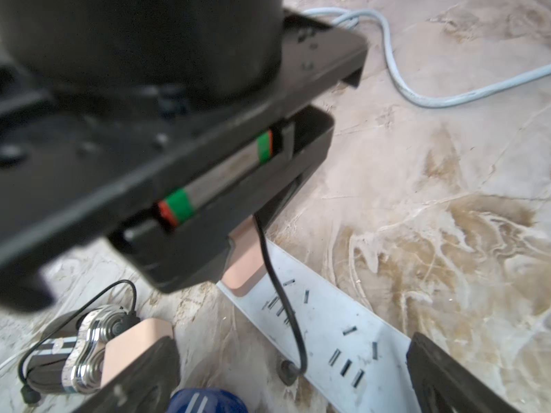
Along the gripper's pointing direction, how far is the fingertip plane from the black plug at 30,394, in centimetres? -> 2.4 cm.
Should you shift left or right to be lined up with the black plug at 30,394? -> Left.
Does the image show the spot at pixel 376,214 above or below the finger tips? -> Above.
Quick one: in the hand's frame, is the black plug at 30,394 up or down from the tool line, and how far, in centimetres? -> Down 8.2 cm.
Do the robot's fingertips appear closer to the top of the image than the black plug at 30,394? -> Yes.
